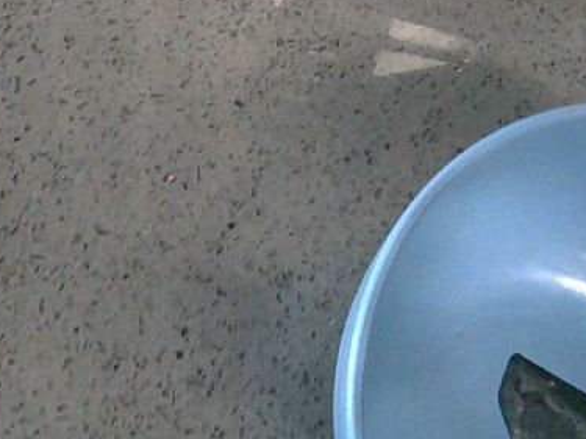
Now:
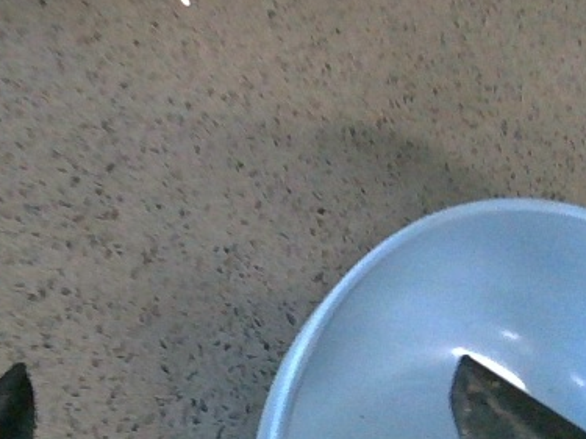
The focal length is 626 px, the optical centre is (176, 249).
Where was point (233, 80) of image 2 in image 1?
out of view
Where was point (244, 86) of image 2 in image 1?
out of view
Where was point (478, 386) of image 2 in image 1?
on the gripper
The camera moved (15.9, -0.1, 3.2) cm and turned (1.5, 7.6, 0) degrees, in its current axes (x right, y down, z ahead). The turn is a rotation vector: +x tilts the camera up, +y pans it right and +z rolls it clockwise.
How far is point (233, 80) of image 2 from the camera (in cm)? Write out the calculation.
Match in image 1: out of view, so can't triangulate
Estimated depth ≈ 20.0 cm
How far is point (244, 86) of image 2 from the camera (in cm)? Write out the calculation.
Match in image 1: out of view, so can't triangulate
Estimated depth ≈ 20.1 cm
